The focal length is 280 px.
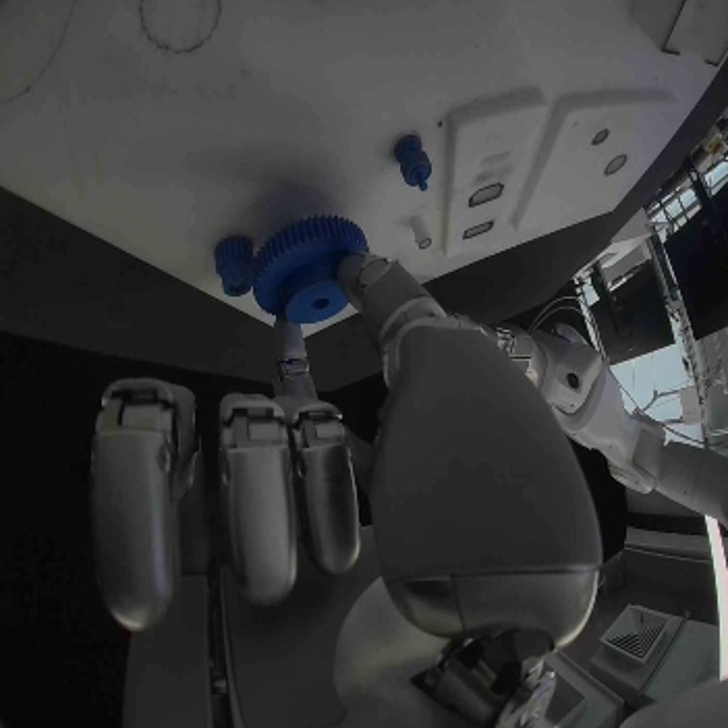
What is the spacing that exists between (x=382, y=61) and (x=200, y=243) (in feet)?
0.358

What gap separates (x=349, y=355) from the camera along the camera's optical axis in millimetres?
431

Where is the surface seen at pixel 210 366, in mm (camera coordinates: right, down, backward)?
(-167, 2, -277)

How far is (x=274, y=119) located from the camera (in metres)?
0.085

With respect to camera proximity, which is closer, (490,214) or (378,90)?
(378,90)

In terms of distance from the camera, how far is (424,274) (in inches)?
10.03

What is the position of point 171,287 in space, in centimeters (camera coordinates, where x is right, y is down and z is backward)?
(-11.8, -3.8, -14.4)

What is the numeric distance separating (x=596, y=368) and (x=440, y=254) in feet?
0.776

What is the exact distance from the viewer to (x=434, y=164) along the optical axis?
132 mm

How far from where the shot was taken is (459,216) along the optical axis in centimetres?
17.0

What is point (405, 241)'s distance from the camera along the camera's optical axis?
0.193 meters

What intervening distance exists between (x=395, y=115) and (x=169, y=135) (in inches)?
3.52

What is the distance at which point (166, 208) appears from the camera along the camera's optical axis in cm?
9.7

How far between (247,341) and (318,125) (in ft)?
0.647

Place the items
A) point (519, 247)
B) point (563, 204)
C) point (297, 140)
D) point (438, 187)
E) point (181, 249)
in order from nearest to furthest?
point (297, 140), point (181, 249), point (438, 187), point (563, 204), point (519, 247)

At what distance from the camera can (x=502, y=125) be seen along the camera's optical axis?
0.347 ft

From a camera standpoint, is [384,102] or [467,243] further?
[467,243]

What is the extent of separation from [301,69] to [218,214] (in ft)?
0.222

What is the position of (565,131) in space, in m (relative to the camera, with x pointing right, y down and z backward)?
(0.114, -0.106, -0.112)

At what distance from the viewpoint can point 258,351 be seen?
0.946ft

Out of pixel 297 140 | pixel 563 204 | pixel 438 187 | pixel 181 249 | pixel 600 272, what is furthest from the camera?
pixel 600 272

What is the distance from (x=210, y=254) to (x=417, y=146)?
0.116 metres
